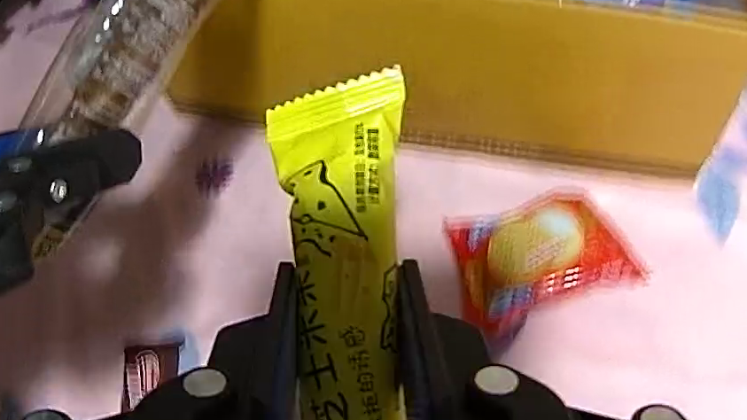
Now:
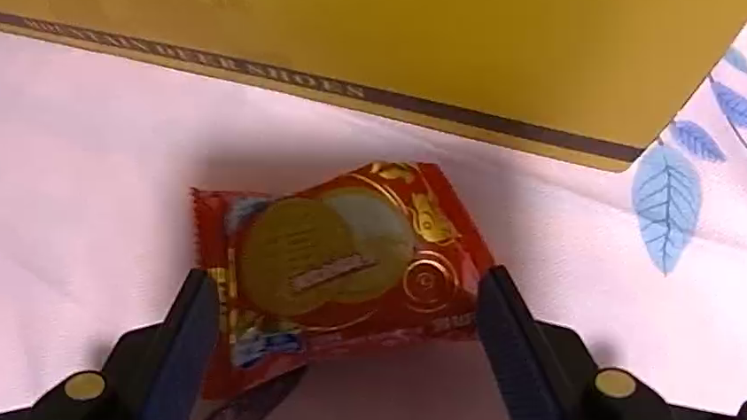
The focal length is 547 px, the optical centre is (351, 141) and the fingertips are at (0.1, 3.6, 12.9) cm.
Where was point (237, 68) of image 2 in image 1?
[425, 141]
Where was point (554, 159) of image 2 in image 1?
[644, 178]
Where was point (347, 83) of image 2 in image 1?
[497, 141]
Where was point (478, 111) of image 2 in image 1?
[587, 152]
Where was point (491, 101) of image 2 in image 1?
[594, 146]
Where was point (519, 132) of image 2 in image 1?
[621, 163]
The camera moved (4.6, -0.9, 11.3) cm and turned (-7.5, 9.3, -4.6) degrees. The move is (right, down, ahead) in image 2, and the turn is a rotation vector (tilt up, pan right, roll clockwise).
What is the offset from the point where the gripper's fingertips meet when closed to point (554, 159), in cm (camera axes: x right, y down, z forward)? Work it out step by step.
Match in image 1: (644, 178)
Lens distortion: too large to triangulate
Depth ≈ 16.7 cm
Right of the camera ≈ 6.5 cm
Down from the camera ≈ 0.6 cm
Offset = (right, down, depth) - fingertips = (6.5, 0.6, 16.7) - (0.1, 3.6, 12.9) = (6.4, -3.0, 3.8) cm
If I closed now, would that point be between the fingertips? no
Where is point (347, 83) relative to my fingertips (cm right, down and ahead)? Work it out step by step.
Match in image 1: (497, 141)
Lens distortion: too large to triangulate
Depth ≈ 16.3 cm
Right of the camera = (x - centre x) × depth / focal length = (347 - 351) × 16.3 / 547 = -0.1 cm
Down from the camera = (y - centre y) × depth / focal length = (83 - 141) × 16.3 / 547 = -1.7 cm
Offset = (right, down, depth) - fingertips = (-0.1, -1.7, 16.3) - (0.1, 3.6, 12.9) = (-0.2, -5.3, 3.4) cm
If I closed now, would that point be between the fingertips? no
